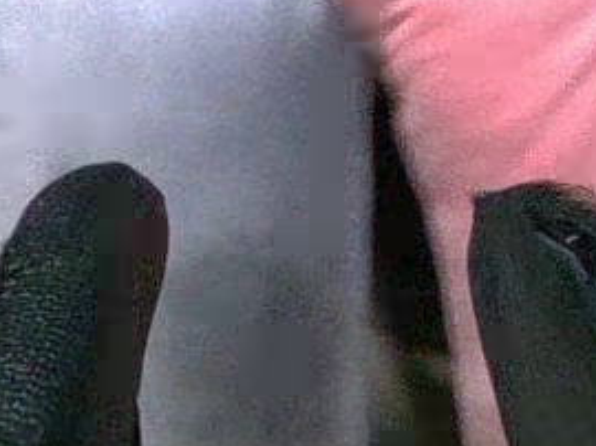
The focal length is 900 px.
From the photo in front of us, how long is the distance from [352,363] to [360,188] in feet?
0.30

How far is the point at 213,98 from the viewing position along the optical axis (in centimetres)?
32.9

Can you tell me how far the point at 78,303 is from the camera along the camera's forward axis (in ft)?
0.23

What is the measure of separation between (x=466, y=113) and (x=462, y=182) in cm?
3.1

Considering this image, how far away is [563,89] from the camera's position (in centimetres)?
31.5

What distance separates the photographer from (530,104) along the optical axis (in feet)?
1.05

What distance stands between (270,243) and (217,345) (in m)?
0.06

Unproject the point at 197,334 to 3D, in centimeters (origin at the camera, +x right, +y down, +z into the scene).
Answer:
(-4.2, 4.6, 37.8)

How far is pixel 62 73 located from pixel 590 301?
30.9 cm

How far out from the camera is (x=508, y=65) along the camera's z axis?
1.030ft

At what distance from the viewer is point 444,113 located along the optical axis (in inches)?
13.08

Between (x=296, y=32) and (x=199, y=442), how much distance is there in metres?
0.20

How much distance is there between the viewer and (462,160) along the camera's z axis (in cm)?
34.2

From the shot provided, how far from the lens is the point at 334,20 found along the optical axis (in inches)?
12.54

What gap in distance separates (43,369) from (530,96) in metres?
0.28

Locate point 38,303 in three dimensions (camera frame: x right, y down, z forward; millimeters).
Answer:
(-20, 6, 69)

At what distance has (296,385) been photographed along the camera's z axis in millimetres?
399

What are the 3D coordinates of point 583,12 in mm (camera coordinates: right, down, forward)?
(95, -71, 302)
